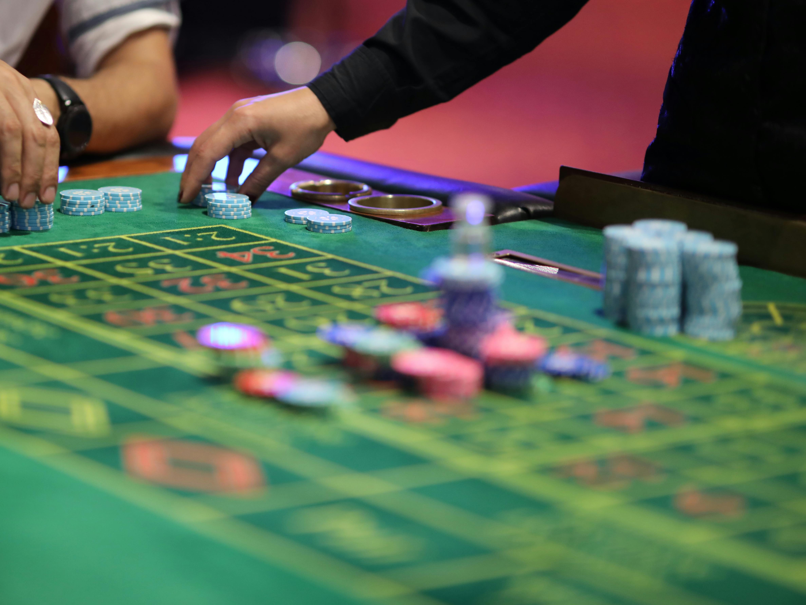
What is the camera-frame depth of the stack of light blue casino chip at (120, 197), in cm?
214.5
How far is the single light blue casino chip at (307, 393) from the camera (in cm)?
173.6
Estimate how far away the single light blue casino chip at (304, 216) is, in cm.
212.1
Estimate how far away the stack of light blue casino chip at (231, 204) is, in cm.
213.1
